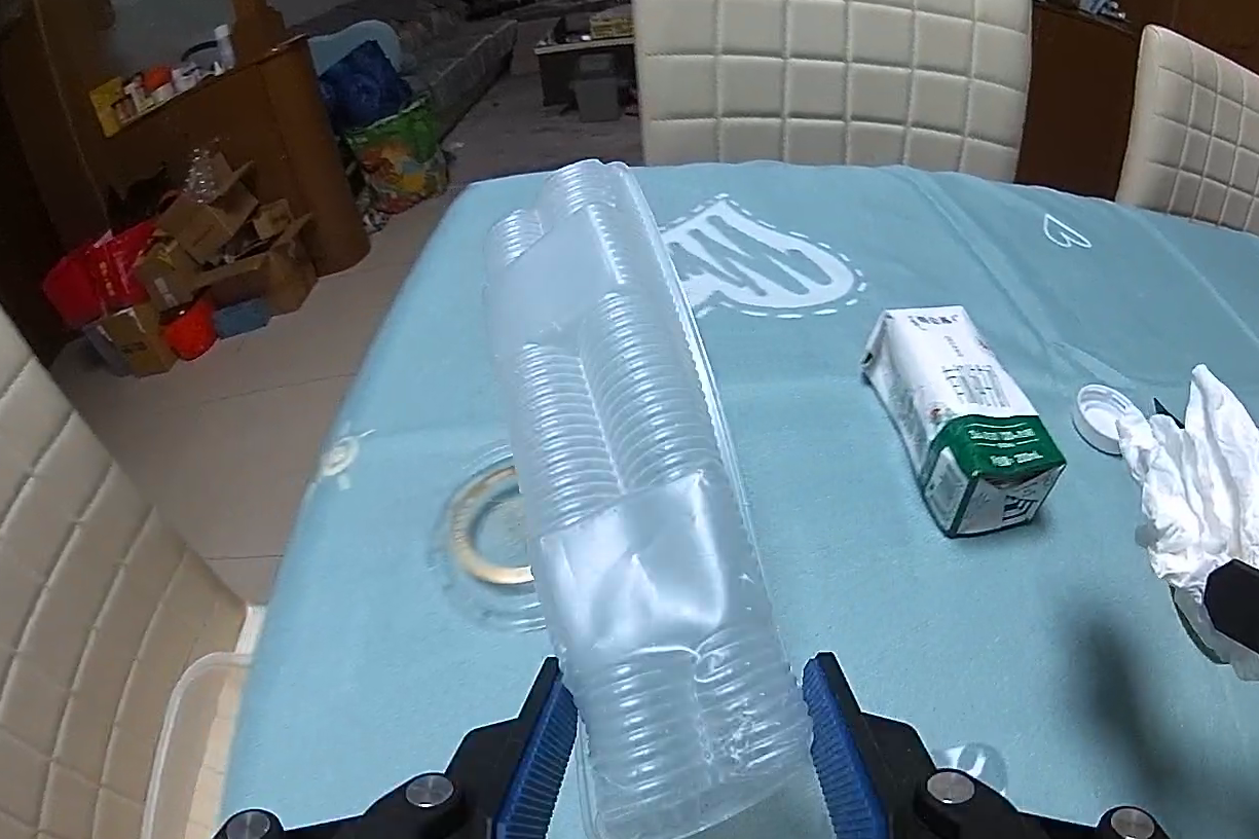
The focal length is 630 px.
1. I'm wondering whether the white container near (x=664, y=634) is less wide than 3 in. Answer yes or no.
Yes
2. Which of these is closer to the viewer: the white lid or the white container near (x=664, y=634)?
The white container
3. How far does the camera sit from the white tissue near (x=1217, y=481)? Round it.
4 in
